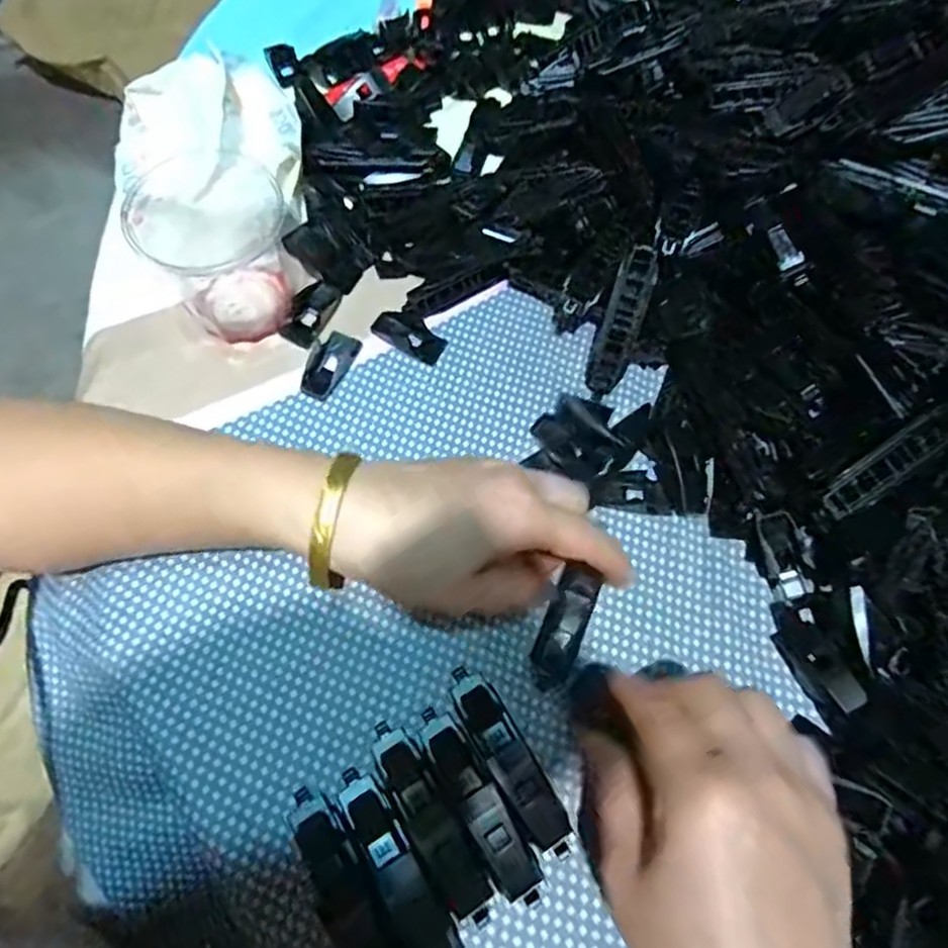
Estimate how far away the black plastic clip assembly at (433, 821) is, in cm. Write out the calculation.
Endpoints: (378, 724), (481, 918)
Physical span ≈ 8.9 cm
Apparent span = √((481 - 378)² + (918 - 724)²) = 220 px
Focal length ≈ 650 px
Distance = focal length · physical span / apparent span = 650 · 8.9 / 220 = 26.3 cm
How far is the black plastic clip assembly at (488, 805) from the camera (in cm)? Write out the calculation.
Endpoints: (424, 712), (530, 896)
Physical span ≈ 8.5 cm
Apparent span = √((530 - 424)² + (896 - 712)²) = 212 px
Distance = focal length · physical span / apparent span = 650 · 8.5 / 212 = 26.1 cm
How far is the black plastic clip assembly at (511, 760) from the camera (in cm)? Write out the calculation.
Endpoints: (455, 668), (568, 854)
Physical span ≈ 9.0 cm
Apparent span = √((568 - 455)² + (854 - 668)²) = 218 px
Distance = focal length · physical span / apparent span = 650 · 9.0 / 218 = 26.8 cm
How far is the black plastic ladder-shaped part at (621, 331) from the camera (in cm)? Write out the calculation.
Endpoints: (648, 245), (594, 399)
Physical span ≈ 8.5 cm
Apparent span = √((648 - 594)² + (399 - 245)²) = 163 px
Distance = focal length · physical span / apparent span = 650 · 8.5 / 163 = 33.9 cm
